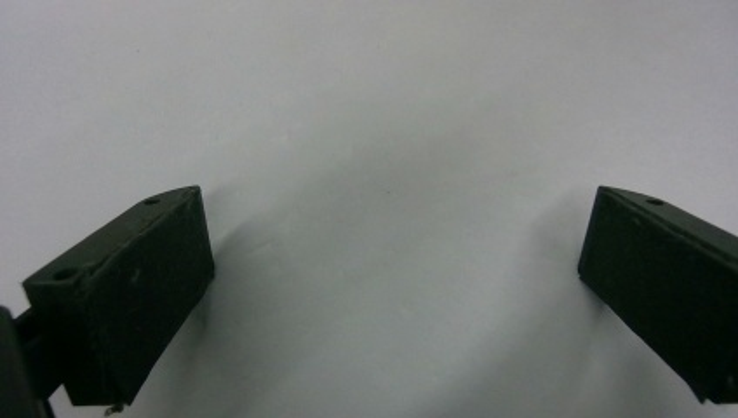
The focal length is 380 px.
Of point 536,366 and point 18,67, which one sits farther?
point 18,67

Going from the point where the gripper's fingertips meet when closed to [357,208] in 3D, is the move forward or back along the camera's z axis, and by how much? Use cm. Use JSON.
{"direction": "forward", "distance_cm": 2.4}

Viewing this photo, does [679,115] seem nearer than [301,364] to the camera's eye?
No

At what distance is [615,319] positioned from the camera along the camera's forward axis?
125 mm

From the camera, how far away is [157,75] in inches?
6.22

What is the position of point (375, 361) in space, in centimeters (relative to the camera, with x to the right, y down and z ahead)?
(0.2, 4.8, 12.0)

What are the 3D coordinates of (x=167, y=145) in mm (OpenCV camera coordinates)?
(-78, -25, 146)

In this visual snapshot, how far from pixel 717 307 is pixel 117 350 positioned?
0.351 feet

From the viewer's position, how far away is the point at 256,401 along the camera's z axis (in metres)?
0.115

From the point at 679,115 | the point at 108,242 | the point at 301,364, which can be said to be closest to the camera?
the point at 108,242

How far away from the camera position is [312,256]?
0.132 m

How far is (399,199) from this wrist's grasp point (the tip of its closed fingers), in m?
0.028

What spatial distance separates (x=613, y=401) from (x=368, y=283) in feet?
0.278

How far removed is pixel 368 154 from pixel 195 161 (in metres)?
0.066

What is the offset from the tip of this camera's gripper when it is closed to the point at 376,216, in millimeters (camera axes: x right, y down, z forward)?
(-7, -5, 24)

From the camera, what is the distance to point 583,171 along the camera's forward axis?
0.144 m

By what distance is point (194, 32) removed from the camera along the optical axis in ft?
0.546

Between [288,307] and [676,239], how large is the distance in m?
0.105

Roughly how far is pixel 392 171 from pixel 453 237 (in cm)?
3.3

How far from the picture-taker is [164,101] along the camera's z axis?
15.3cm

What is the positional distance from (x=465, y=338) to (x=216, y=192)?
10.2 cm

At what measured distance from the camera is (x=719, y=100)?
15.6 centimetres

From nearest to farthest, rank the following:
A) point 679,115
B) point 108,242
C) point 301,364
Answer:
point 108,242
point 301,364
point 679,115

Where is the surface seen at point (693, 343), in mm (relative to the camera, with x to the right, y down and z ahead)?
(64, 27, 74)

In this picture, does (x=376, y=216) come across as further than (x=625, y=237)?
Yes

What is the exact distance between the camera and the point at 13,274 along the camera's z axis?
0.128m

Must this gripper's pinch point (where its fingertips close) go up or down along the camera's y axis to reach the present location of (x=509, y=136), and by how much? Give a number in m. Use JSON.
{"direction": "up", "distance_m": 0.036}
